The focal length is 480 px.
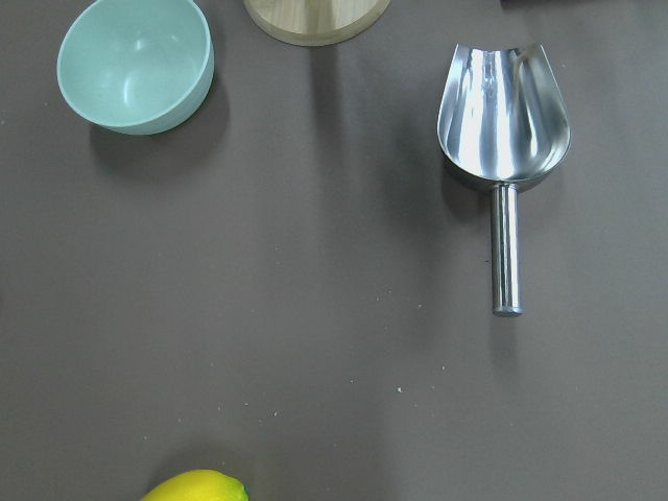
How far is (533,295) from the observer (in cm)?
36.9

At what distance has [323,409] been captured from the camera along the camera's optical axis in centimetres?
36.9

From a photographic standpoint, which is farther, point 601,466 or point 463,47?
point 463,47

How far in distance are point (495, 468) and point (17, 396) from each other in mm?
386

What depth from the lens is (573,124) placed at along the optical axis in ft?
1.301

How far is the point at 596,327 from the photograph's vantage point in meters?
0.358

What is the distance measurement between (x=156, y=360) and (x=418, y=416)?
21.3cm

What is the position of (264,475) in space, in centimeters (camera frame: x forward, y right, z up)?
(36.3, -5.3, -17.1)

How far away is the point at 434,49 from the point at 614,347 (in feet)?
0.935

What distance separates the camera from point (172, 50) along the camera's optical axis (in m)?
0.452

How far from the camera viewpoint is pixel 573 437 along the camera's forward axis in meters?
0.343

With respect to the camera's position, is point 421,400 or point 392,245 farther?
point 392,245

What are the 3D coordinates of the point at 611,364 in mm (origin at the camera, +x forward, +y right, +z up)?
(351, 201, -85)

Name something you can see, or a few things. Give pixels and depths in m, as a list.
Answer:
- metal scoop [503, 137]: 0.376 m

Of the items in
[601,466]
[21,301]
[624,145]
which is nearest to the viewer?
[601,466]

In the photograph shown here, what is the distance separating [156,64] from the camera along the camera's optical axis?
1.486 ft

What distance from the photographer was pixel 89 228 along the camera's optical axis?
1.408ft

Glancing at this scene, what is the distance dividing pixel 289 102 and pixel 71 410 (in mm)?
318
